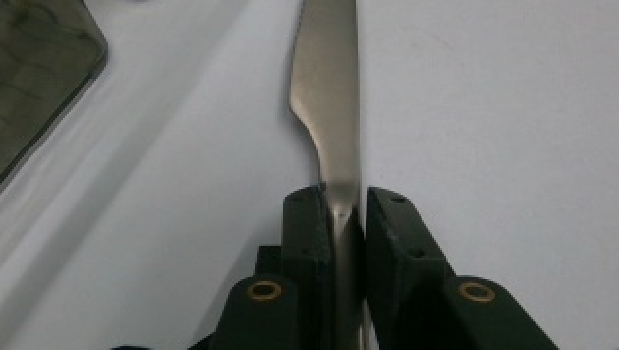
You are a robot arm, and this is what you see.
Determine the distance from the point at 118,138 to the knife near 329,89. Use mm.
64 mm.
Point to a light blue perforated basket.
Not visible.
